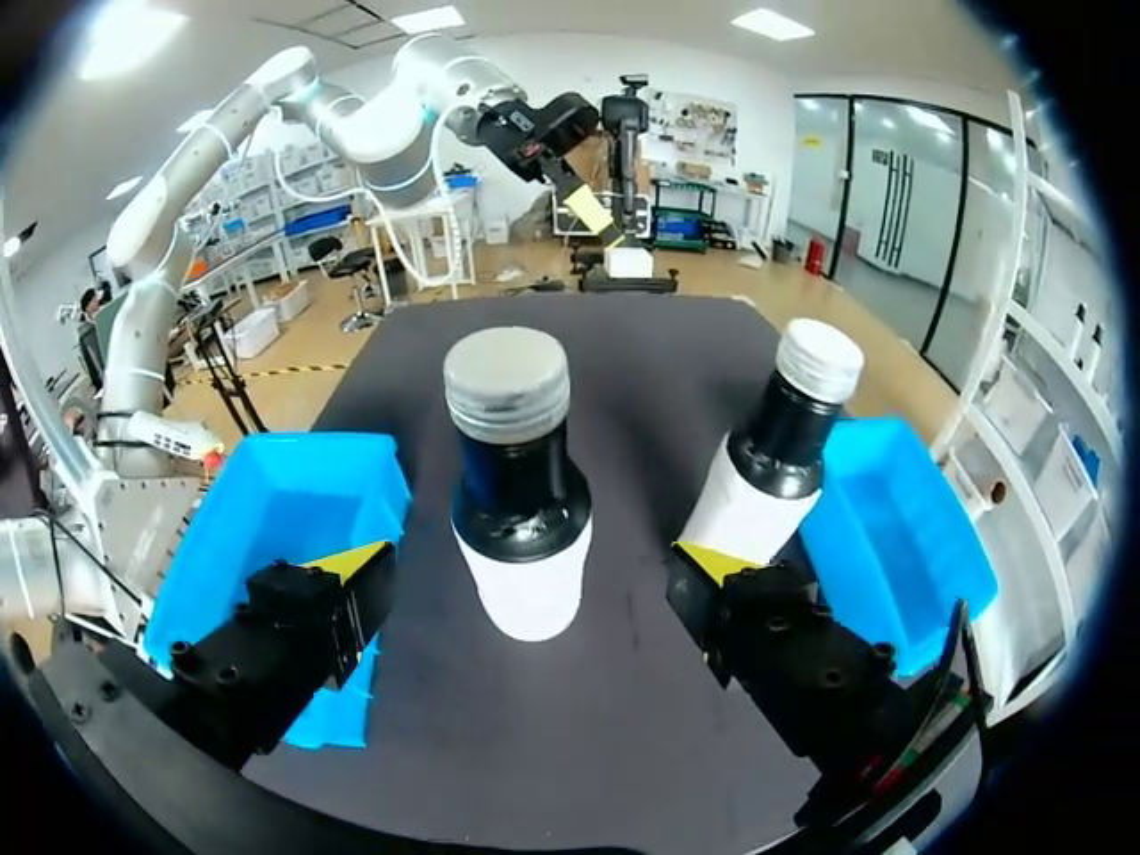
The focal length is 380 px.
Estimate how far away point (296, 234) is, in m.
3.12
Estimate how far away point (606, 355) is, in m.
0.48
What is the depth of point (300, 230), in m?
3.11
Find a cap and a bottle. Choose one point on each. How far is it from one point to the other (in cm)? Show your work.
Cap: pixel (504, 373), depth ≈ 10.7 cm
Bottle: pixel (766, 472), depth ≈ 15.4 cm
Offset across the image ≈ 12.1 cm
Depth offset = 15.4 − 10.7 = 4.7 cm
Straight-line distance = √(offset across the image² + depth offset²) = √(12.1² + 4.7²) = 13.0 cm
